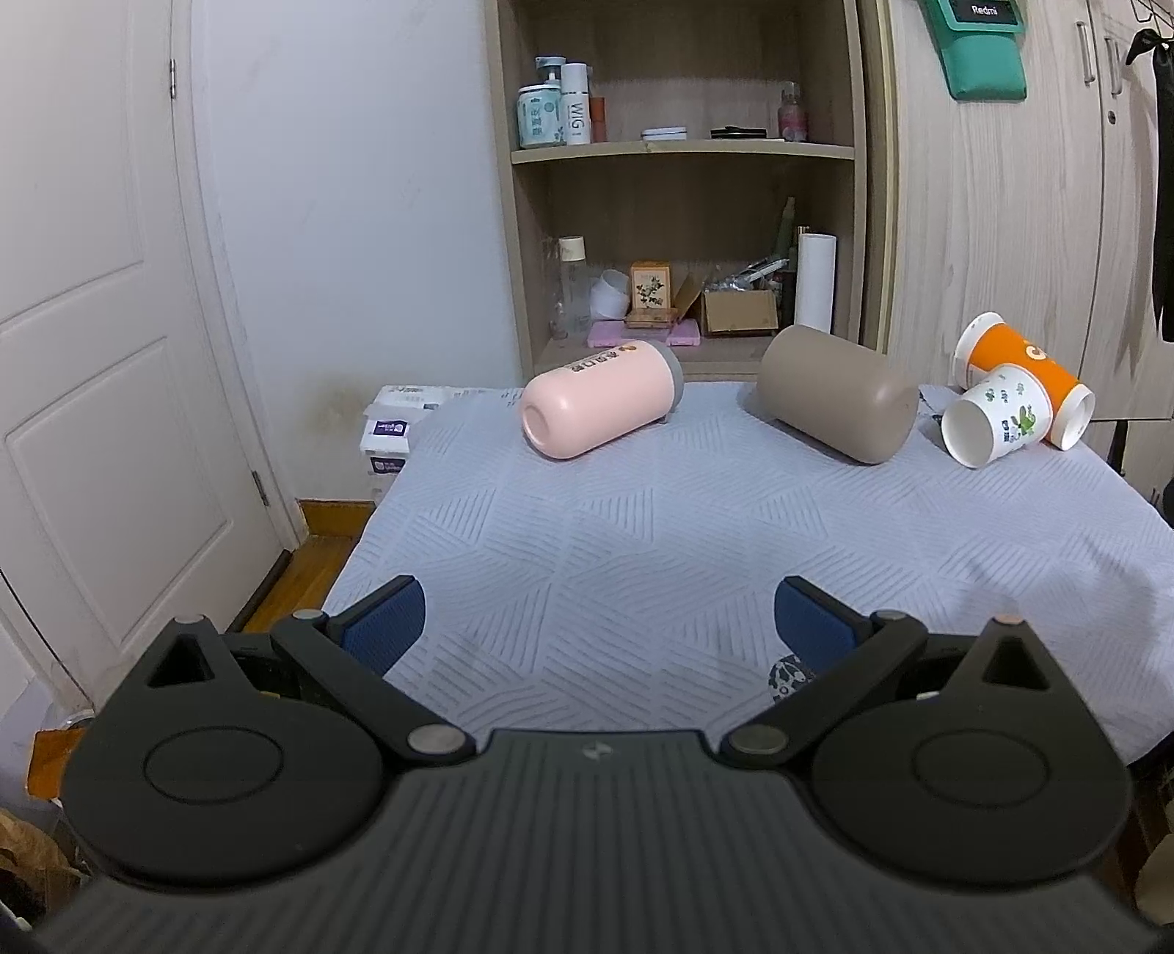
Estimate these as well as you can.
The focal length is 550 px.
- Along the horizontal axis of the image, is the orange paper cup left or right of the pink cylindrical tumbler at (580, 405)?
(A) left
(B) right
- B
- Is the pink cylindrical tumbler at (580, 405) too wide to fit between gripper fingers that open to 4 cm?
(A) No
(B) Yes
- B
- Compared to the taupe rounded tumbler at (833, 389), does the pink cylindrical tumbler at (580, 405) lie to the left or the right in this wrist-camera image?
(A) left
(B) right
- A
